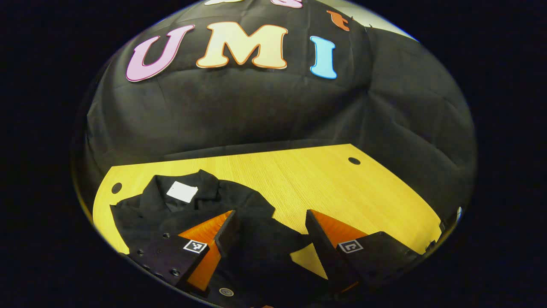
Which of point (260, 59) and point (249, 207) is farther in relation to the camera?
point (260, 59)

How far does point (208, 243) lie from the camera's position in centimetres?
7.0

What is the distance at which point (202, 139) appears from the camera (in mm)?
447

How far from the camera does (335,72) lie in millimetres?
462

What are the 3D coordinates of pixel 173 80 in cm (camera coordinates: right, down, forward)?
(-34.2, -29.2, 28.9)

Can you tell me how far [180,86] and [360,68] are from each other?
0.828m

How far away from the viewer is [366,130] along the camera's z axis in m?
0.612

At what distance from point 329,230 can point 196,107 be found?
49.6cm

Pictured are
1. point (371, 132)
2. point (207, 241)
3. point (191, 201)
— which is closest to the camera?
point (207, 241)

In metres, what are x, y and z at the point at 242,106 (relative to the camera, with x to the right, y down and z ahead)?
(-0.109, -0.195, 0.430)

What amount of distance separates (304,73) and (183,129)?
51.6 centimetres

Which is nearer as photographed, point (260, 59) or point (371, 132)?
point (260, 59)

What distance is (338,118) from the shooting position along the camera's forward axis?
604 mm

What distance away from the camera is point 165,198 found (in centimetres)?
21.4

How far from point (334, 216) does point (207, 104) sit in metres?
0.513

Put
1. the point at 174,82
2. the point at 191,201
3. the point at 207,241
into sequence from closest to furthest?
the point at 207,241 < the point at 191,201 < the point at 174,82

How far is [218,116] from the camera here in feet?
1.387

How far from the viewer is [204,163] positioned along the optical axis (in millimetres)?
354

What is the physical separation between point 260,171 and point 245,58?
1.405 ft

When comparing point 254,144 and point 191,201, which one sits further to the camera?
point 254,144

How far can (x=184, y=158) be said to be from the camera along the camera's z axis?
438 millimetres

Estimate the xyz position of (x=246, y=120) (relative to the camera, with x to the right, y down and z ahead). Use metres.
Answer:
(-0.099, -0.146, 0.466)

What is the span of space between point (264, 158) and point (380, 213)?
0.383 metres
